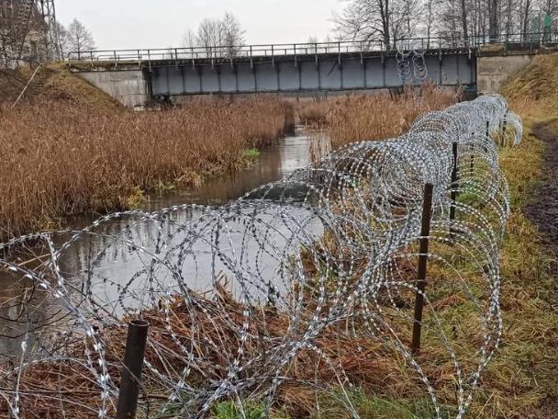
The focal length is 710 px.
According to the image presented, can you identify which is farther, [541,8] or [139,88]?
[541,8]

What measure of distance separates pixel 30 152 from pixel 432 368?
8.44 meters

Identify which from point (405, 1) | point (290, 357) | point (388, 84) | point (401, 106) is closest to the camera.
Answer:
point (290, 357)

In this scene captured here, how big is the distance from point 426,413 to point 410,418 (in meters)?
0.19

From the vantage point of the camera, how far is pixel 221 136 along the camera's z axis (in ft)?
58.7

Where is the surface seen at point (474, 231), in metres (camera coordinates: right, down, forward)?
(2.19, 0.24, 7.79)

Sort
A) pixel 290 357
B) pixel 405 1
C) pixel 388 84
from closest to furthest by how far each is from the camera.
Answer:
pixel 290 357, pixel 388 84, pixel 405 1

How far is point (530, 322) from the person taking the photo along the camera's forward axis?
5052 millimetres

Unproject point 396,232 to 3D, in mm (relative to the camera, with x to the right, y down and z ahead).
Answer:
(812, 154, 4850)

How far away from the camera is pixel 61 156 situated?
38.6 ft

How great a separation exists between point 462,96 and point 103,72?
63.9 ft

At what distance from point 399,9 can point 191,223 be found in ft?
162

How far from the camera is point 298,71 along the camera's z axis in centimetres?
3525

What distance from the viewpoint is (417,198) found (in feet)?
20.6

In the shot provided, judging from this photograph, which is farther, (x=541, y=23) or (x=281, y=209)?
(x=541, y=23)

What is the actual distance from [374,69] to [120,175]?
23.6 meters

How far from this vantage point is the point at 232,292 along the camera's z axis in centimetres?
543

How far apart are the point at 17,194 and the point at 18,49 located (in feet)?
60.6

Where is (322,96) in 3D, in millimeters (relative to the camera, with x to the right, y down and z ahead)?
(3032, -7726, 49061)

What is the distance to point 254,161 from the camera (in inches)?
754

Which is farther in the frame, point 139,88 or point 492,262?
point 139,88

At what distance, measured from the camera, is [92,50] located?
44.4m

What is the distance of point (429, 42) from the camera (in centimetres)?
4051
